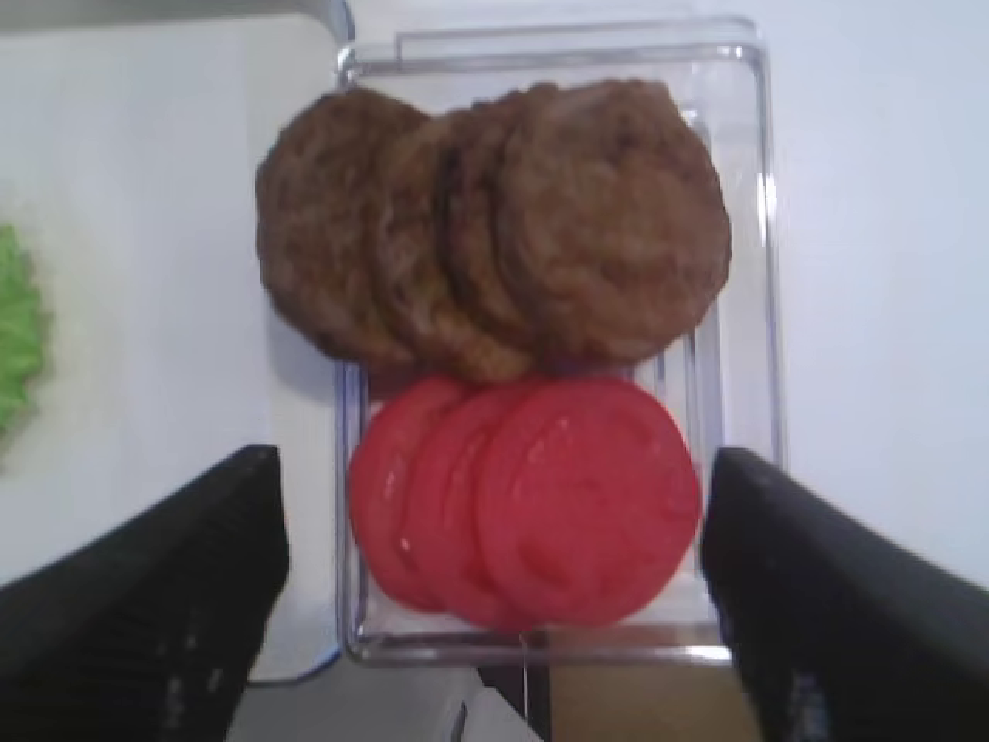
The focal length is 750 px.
- jaw alignment to the side container at [742, 234] (inches): 3.5 to the right, then 0.3 up
- gap fingertips the spare tomato slices at [533, 495] (inches): 4.3
- the side container at [742, 234] forward distance from tips along the gripper's pointing direction (inches): 6.3
